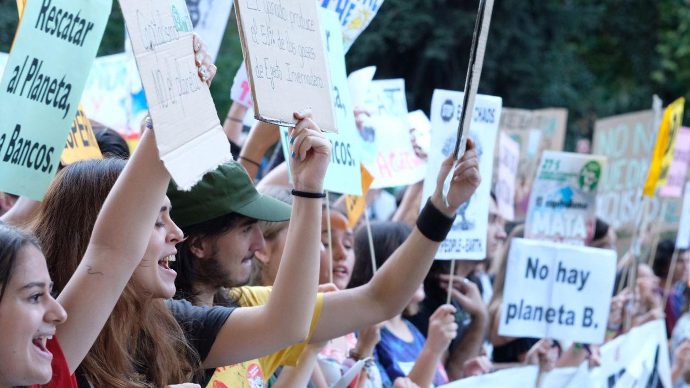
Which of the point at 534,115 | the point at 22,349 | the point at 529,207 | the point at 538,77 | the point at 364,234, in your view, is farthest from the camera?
the point at 538,77

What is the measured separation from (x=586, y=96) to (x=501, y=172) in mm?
12126

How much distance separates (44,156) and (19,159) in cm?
7

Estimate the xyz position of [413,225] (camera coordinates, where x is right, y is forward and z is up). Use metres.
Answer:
(0.36, 4.45, -0.17)

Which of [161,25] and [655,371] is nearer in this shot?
[161,25]

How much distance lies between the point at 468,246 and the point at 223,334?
1559 mm

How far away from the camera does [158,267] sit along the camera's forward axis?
1.84 meters

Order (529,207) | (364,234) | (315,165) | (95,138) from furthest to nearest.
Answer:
(529,207) > (364,234) > (95,138) > (315,165)

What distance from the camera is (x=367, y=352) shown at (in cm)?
282

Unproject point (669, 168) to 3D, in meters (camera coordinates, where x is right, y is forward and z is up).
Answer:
(2.43, 6.31, 0.19)

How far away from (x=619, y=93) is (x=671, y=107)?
1249 cm

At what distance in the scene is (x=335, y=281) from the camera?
3.36 meters

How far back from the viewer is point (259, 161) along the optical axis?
3312mm

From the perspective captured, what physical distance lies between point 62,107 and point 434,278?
7.01 feet

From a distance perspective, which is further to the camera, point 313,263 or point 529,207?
point 529,207

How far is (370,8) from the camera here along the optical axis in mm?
3373

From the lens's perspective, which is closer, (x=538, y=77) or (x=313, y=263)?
(x=313, y=263)

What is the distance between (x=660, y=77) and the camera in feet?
53.0

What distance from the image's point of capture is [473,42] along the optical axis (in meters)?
2.42

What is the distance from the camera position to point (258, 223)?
2777 millimetres

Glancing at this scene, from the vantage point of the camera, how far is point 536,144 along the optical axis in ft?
22.7

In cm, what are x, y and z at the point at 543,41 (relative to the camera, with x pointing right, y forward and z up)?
(367, 1559, 282)

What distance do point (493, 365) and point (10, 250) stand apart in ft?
10.2
